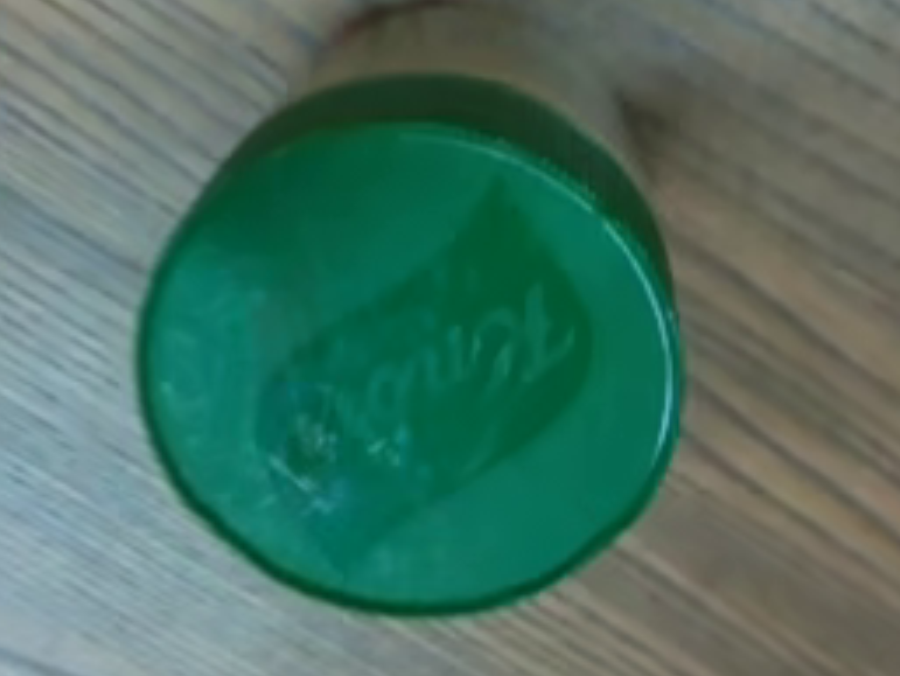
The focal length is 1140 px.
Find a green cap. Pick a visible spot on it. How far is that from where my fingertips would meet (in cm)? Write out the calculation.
Where the fingertips would meet: pixel (442, 639), depth ~ 9.5 cm
Green cap: pixel (411, 330), depth ~ 12.9 cm
Forward = object depth - fingertip depth = 12.9 - 9.5 = 3.4 cm
Right of the fingertips ~ -0.4 cm
Down from the fingertips ~ -2.3 cm
Total distance = sqrt(forward**2 + right**2 + down**2) = sqrt(3.4**2 + (-0.4)**2 + (-2.3)**2) = 4.1 cm
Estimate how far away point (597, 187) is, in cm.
12.6
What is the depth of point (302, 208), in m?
0.12
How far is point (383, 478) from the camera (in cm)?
13.5
